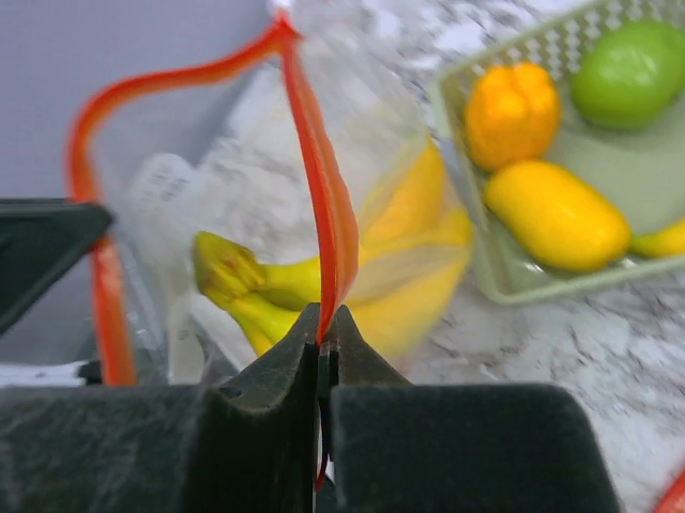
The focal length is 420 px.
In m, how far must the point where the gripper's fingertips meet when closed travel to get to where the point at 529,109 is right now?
0.26

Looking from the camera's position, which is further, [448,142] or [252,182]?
[252,182]

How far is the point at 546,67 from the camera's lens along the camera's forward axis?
0.36 m

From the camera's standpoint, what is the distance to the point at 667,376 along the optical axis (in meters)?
0.30

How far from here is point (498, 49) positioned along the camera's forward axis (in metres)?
0.34

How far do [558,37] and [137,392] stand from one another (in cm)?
40.2

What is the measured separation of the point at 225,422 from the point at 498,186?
354mm

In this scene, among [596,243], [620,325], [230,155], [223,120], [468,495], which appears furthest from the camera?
[223,120]

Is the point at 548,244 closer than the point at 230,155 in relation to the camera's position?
Yes

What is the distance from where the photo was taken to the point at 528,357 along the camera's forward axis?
0.35m

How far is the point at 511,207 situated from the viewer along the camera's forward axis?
0.34 meters

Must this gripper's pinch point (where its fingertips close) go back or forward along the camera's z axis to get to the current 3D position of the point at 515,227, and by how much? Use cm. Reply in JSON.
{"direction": "forward", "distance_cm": 19.2}

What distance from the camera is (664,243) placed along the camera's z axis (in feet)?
0.98

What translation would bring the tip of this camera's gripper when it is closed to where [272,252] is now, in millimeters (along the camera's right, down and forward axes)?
(-80, -25, 358)

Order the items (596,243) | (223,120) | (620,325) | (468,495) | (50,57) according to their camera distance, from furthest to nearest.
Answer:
(223,120), (50,57), (620,325), (596,243), (468,495)

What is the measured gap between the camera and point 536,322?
352 mm

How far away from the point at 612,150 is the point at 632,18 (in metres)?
0.10

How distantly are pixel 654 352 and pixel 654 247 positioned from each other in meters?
0.08

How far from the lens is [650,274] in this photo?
259 mm

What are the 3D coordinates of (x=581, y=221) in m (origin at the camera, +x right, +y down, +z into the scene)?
(0.169, -0.026, 0.298)

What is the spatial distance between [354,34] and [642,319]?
44.6cm

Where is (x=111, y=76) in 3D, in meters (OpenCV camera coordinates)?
(-0.286, -0.224, 0.513)

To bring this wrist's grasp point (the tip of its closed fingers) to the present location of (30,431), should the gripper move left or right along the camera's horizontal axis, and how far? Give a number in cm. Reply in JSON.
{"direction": "left", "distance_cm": 1.7}

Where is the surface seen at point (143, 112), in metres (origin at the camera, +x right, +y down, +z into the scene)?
(-0.270, -0.196, 0.563)

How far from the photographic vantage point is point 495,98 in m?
0.32

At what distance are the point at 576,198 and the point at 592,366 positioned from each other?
13.2cm

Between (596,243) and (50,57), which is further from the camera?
(50,57)
